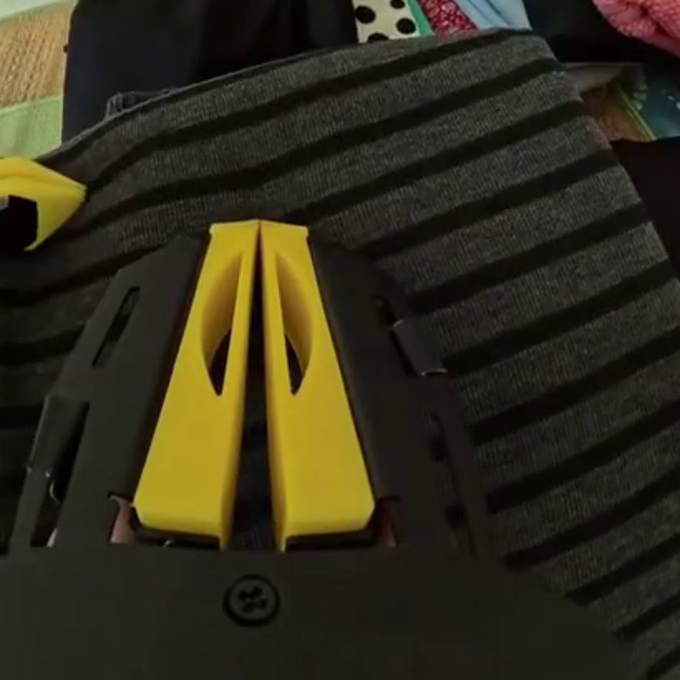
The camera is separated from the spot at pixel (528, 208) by 13 cm.
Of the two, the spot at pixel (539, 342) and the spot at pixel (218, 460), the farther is the spot at pixel (539, 342).
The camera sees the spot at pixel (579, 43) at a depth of 20 cm.
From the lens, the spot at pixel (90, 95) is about 17 cm away.
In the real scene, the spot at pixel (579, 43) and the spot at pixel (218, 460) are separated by 26 cm, point to point.
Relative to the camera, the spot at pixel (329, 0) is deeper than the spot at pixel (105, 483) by 13 cm.
